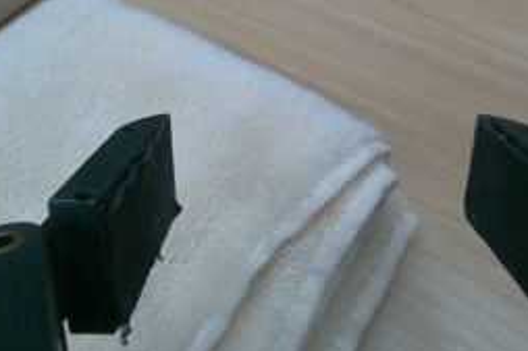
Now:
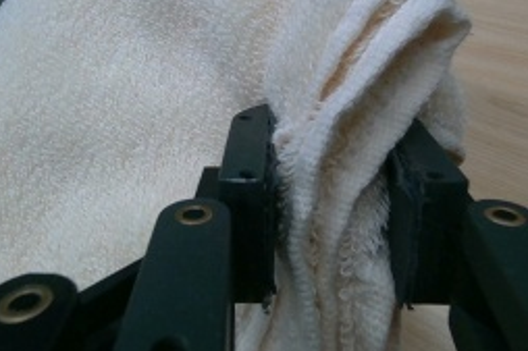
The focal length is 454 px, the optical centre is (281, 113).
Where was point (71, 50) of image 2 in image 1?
moved
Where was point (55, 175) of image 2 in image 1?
moved
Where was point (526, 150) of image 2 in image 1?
[423, 53]
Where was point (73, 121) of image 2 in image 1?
moved
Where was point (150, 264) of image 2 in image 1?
on the gripper
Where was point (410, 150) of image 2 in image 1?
on the gripper
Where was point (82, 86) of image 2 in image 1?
moved
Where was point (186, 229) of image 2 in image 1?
on the gripper
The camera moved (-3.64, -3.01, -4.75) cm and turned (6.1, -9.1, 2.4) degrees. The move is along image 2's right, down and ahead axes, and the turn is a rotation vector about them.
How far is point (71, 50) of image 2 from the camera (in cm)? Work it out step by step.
Match in image 1: it moved, so can't triangulate
Estimated depth ≈ 12.0 cm
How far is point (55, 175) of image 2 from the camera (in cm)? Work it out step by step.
Match in image 1: it moved, so can't triangulate
Estimated depth ≈ 11.5 cm
